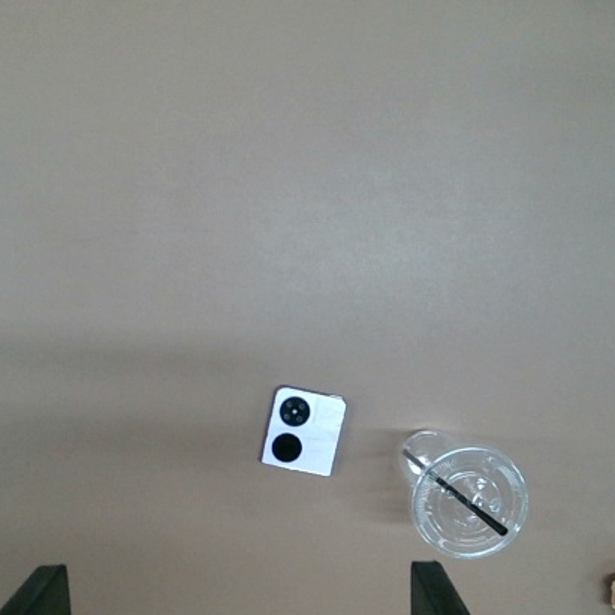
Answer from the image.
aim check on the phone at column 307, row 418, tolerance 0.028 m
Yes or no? no
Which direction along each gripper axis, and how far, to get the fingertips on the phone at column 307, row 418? right by 0.045 m, then down by 0.051 m, then forward by 0.438 m
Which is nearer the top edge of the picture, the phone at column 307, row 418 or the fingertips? the phone at column 307, row 418
